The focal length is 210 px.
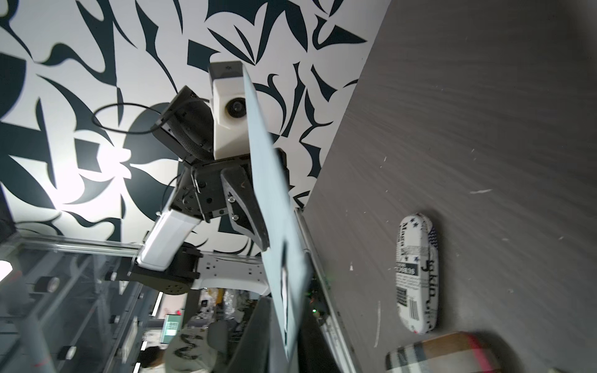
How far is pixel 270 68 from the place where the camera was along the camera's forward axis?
600 mm

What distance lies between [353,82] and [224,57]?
0.390m

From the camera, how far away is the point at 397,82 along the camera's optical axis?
449 mm

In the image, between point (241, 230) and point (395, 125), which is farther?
point (395, 125)

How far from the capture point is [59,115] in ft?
1.855

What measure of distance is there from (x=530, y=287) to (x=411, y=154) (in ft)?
0.757

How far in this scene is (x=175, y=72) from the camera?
56.5cm

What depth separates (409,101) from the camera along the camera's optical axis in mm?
410

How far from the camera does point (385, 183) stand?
0.435 meters

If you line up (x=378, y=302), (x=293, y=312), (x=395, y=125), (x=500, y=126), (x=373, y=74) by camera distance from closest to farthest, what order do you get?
(x=293, y=312) → (x=500, y=126) → (x=378, y=302) → (x=395, y=125) → (x=373, y=74)

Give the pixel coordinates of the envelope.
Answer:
(274, 209)

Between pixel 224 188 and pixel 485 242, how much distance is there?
0.324m

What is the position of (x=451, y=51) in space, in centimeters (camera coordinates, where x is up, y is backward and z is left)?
(21.4, -34.8, -27.4)

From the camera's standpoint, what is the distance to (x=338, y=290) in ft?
1.713

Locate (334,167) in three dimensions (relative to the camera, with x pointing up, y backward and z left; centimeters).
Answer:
(6.0, -63.4, -14.3)

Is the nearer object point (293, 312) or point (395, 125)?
point (293, 312)

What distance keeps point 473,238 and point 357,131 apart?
35.3cm

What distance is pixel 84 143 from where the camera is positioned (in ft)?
1.985
